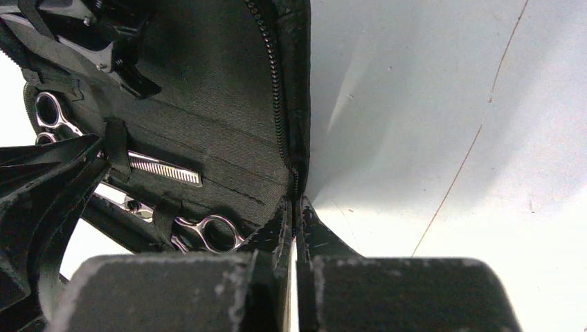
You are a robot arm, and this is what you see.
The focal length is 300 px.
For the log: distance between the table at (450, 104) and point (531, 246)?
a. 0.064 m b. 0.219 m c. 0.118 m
a
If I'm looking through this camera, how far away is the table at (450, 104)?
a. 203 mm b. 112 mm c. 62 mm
b
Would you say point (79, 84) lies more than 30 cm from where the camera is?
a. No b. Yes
a
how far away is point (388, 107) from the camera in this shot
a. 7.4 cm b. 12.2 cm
b
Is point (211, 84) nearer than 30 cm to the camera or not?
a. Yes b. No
a
